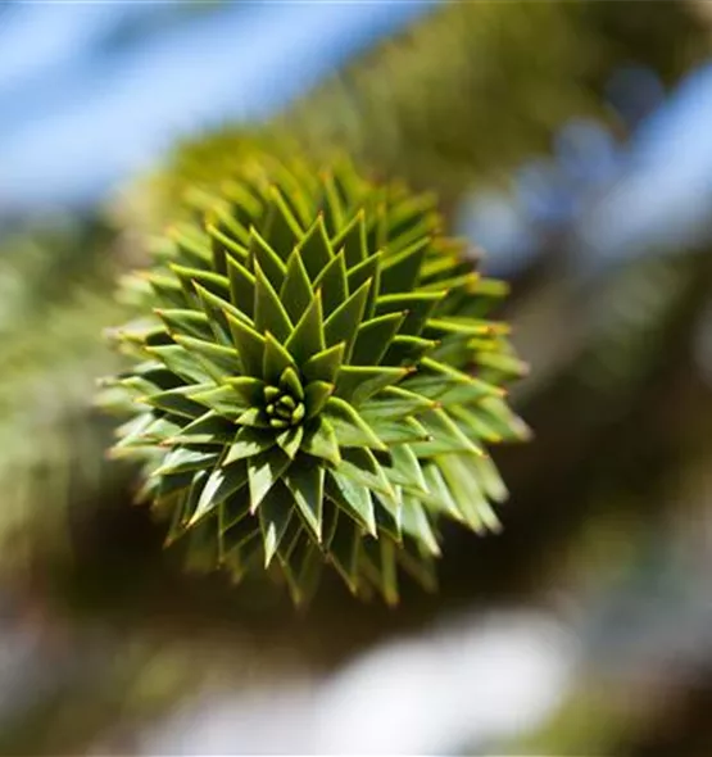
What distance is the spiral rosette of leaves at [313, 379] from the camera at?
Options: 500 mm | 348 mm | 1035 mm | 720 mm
348 mm
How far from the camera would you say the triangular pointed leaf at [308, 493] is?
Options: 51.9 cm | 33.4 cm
33.4 cm
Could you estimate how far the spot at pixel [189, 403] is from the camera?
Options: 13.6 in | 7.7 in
13.6 in
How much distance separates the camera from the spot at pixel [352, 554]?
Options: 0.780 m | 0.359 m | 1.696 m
0.359 m
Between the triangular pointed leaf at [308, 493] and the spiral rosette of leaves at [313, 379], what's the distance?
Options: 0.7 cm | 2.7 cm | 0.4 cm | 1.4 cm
2.7 cm
